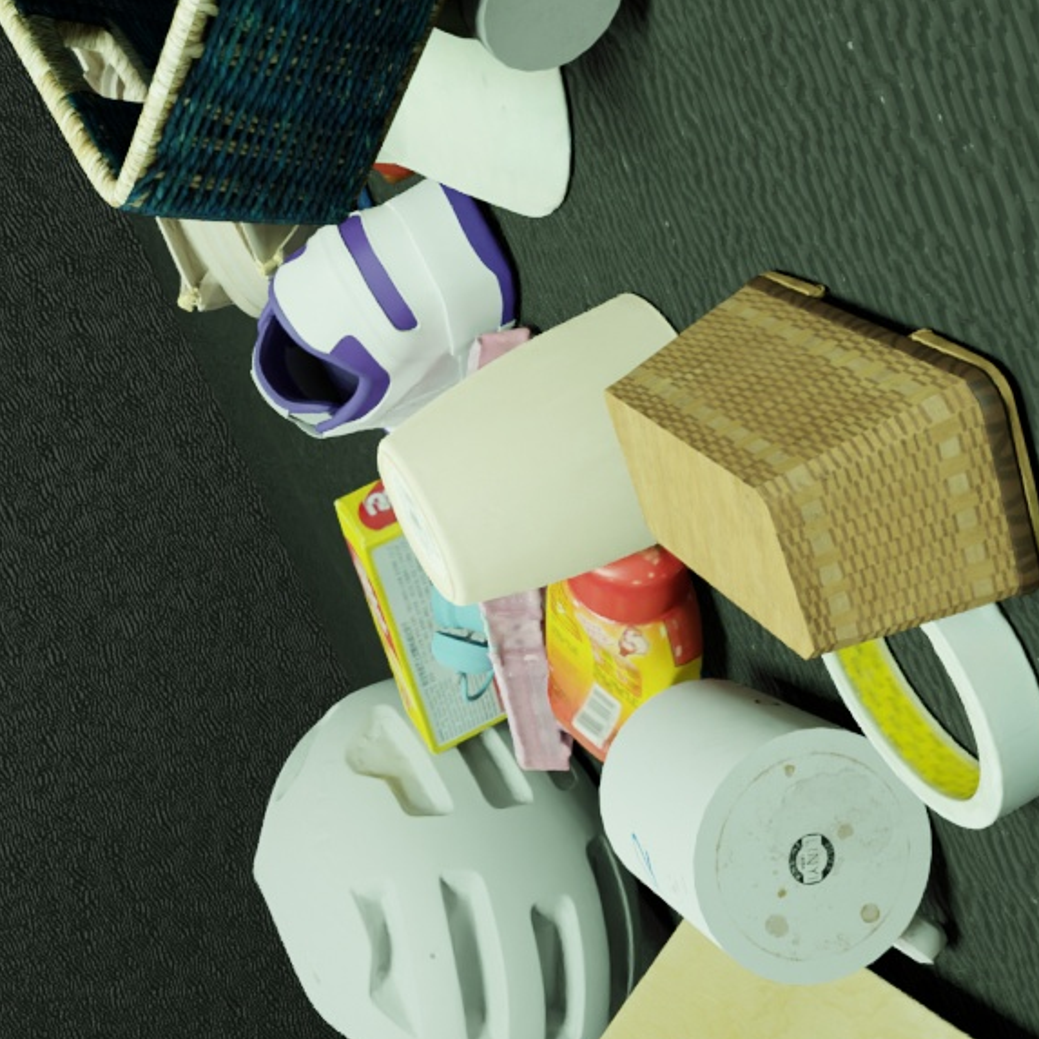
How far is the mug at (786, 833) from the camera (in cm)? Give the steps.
Edges: (606, 831), (933, 833)
Physical size: about 11.4 cm
Size in the image = sqrt((933 - 606)^2 + (833 - 831)^2) = 327 px
Focal length: about 1660 px
Depth = focal length * physical size / size in the image = 1660 * 11.4 / 327 = 57.9 cm
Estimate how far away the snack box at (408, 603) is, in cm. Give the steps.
Edges: (378, 483), (468, 740)
Physical size: about 15.5 cm
Size in the image = sqrt((468 - 378)^2 + (740 - 483)^2) = 272 px
Depth = focal length * physical size / size in the image = 1660 * 15.5 / 272 = 94.6 cm
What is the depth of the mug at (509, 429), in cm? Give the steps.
Edges: (380, 479), (676, 331)
Physical size: about 11.7 cm
Size in the image = sqrt((676 - 380)^2 + (479 - 331)^2) = 331 px
Depth = focal length * physical size / size in the image = 1660 * 11.7 / 331 = 58.7 cm
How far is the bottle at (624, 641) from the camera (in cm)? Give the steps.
Edges: (602, 566), (602, 759)
Physical size: about 7.8 cm
Size in the image = 759 - 566 = 193 px
Depth = focal length * physical size / size in the image = 1660 * 7.8 / 193 = 67.1 cm
